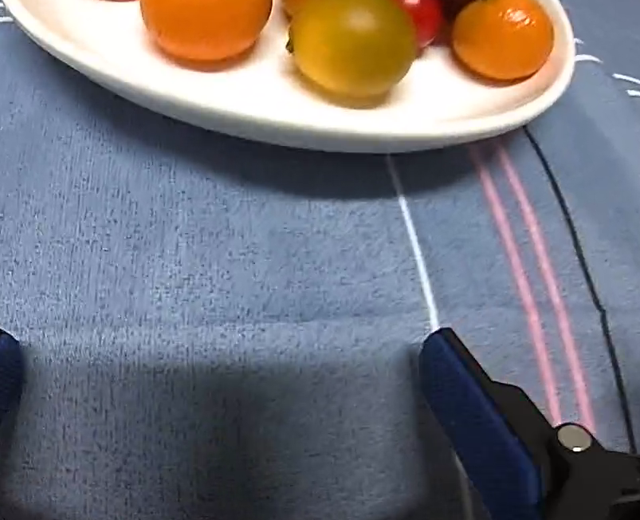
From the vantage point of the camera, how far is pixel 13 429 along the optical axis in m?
0.093

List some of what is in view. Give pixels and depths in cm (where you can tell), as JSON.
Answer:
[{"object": "greenish tomato", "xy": [352, 41], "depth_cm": 14.1}, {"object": "red cherry tomato", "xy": [414, 5]}, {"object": "white plate", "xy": [100, 49]}]

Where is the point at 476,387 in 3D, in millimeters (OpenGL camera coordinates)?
(33, -26, -95)

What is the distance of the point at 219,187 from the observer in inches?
5.53

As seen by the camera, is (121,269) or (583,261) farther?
(583,261)

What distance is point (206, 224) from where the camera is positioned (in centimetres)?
13.3

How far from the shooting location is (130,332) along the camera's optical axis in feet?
0.372

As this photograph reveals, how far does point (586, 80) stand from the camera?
22.2 cm

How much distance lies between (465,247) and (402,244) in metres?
0.022

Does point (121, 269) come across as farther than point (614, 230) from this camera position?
No

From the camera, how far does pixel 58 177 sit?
0.128 m

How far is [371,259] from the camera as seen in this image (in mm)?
141

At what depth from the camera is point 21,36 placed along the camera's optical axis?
0.152 metres

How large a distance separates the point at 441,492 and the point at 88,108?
15.6 centimetres

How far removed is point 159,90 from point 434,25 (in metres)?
0.118

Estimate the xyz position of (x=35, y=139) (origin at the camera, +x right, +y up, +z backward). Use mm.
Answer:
(-89, 37, -131)

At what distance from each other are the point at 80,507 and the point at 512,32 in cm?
20.1

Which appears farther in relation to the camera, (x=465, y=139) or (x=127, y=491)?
(x=465, y=139)
